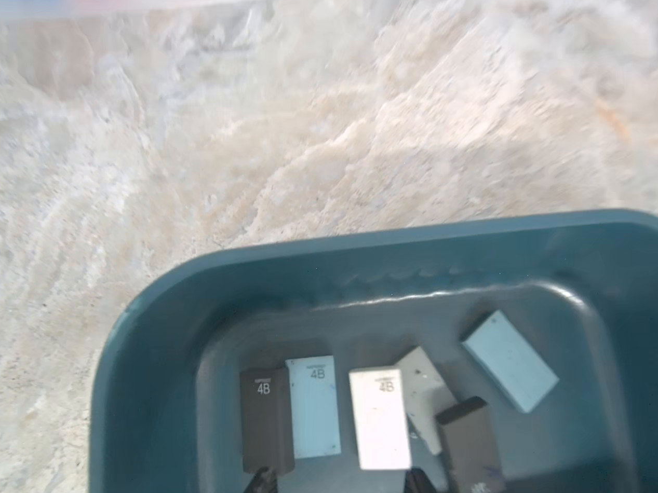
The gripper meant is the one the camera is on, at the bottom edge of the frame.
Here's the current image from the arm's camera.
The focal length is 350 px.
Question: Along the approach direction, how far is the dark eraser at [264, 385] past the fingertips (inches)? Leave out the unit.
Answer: 2.6

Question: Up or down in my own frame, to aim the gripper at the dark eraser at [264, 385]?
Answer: down

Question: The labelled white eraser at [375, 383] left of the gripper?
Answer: Nope

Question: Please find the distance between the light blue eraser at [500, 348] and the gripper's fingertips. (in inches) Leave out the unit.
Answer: 4.6

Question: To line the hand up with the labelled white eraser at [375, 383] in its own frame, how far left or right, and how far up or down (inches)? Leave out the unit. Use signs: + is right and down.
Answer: (0.6, 1.0)

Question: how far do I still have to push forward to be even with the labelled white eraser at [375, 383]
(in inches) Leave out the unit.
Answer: 2.6

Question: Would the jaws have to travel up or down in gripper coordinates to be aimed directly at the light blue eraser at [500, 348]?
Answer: down

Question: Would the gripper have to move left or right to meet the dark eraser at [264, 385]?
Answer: left

